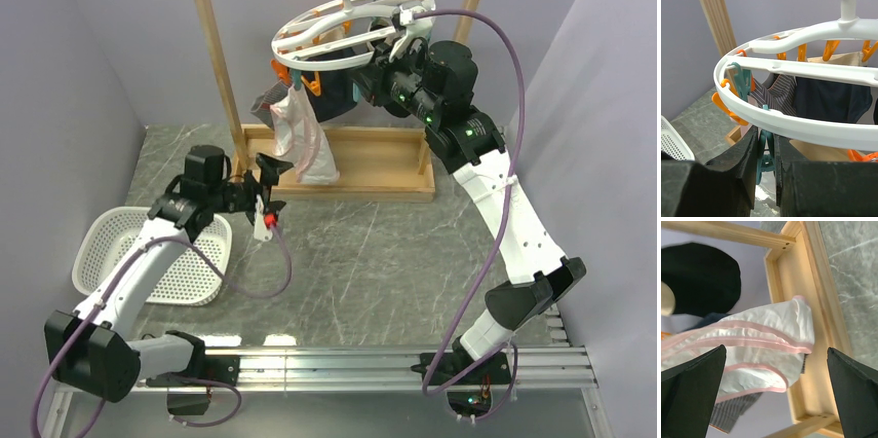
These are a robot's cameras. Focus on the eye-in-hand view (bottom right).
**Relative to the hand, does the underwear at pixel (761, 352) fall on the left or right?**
left

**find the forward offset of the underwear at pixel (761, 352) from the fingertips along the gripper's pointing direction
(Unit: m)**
approx. 0.078 m

